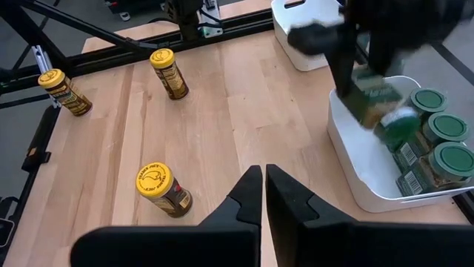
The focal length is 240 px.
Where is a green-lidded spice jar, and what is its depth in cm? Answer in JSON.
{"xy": [441, 170], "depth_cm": 27.4}
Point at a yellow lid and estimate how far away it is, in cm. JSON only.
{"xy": [155, 175], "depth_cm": 32.5}
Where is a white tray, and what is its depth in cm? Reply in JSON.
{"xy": [367, 162], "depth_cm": 39.7}
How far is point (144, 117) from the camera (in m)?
0.537
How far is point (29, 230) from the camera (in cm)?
42.3
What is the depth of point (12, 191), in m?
0.476
